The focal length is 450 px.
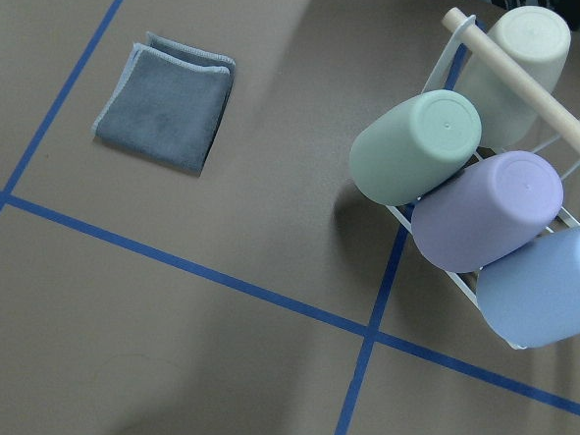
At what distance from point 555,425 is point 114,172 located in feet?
1.601

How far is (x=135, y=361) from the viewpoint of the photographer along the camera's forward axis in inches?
16.64

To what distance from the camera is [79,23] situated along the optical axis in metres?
0.534

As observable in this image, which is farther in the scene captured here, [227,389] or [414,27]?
[414,27]

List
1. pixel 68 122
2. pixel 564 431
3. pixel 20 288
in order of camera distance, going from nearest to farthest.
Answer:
1. pixel 564 431
2. pixel 20 288
3. pixel 68 122

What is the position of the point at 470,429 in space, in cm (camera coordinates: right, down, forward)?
(16.1, 18.9, 40.3)

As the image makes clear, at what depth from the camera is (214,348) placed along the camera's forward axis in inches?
16.75

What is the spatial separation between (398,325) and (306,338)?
3.47 inches

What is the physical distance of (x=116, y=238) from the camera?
0.458 metres

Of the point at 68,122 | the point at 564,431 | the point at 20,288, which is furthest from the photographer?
the point at 68,122

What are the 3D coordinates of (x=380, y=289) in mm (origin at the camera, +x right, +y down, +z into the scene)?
(87, 69, 439)

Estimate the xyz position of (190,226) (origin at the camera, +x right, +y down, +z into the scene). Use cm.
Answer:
(-10.1, 0.9, 46.0)

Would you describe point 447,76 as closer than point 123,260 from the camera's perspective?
No

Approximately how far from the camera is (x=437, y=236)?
0.359m

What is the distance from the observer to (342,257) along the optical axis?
0.449m

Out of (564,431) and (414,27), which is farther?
(414,27)

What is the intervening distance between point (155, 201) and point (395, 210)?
245 mm

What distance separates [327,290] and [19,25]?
1.560 ft

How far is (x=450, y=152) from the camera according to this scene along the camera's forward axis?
1.032ft

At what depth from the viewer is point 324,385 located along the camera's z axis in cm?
41.5

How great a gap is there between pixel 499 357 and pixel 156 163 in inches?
15.28

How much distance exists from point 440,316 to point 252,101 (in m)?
0.296

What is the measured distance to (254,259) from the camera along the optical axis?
0.449 metres
